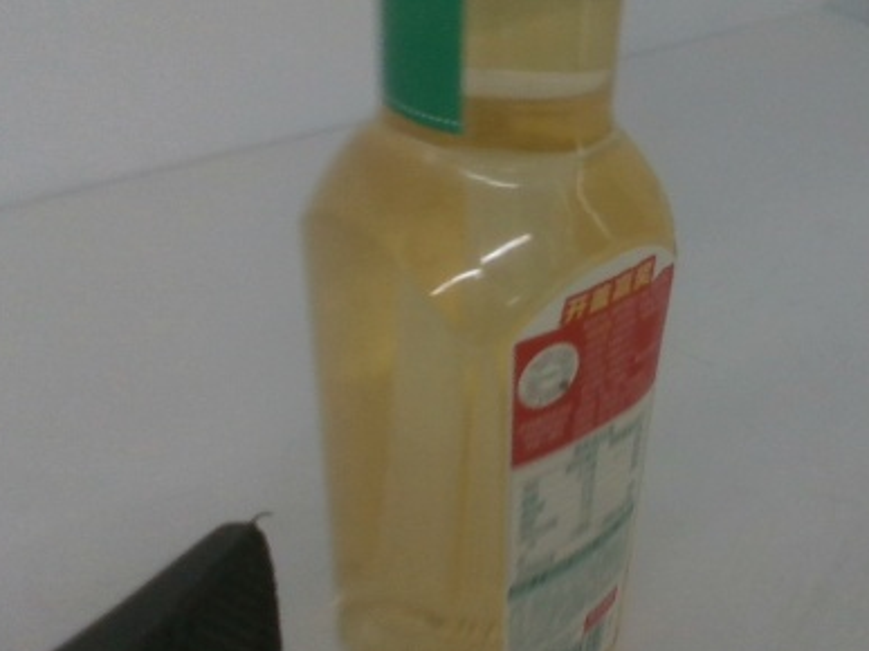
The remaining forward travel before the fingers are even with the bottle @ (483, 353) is 5.0 cm.
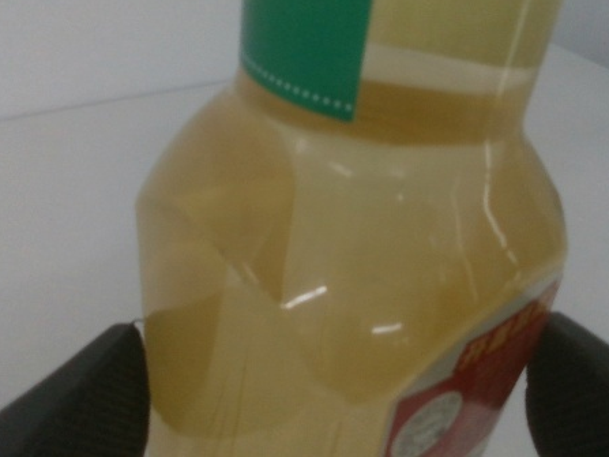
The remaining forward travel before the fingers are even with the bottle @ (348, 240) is 14.8 cm.
